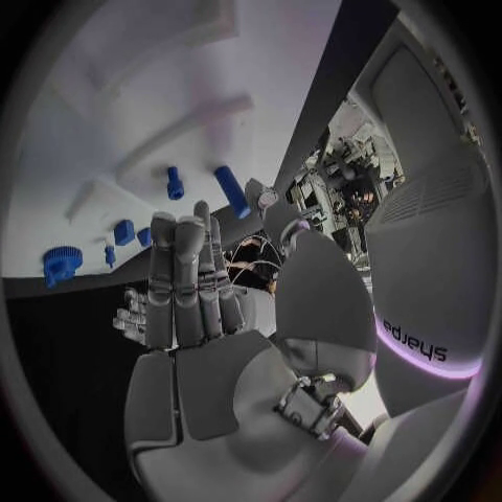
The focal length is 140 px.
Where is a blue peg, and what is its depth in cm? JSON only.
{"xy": [175, 183], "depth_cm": 9.3}
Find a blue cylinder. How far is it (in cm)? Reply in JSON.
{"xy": [232, 190], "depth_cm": 12.3}
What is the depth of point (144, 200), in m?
0.111
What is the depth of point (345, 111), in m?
1.222
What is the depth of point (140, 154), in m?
0.071
